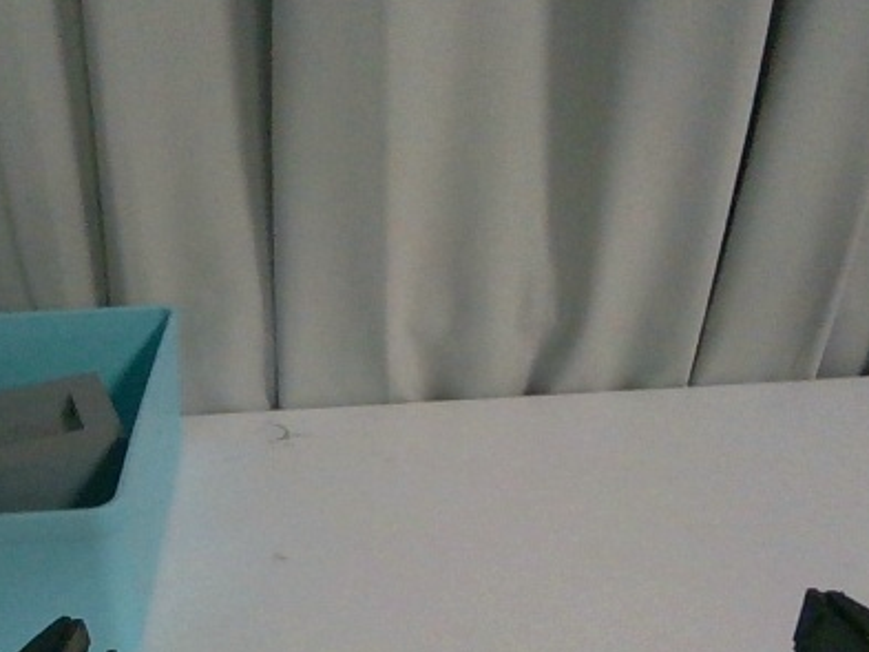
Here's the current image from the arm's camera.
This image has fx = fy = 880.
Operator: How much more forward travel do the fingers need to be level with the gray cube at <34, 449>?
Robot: 32.8 centimetres.
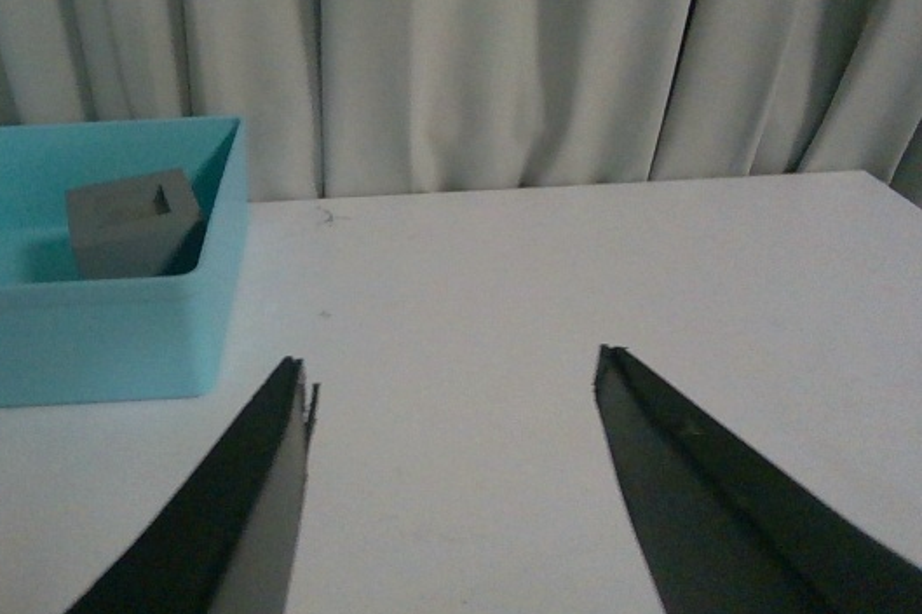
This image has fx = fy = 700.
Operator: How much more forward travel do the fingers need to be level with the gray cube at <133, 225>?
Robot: 33.3 centimetres.
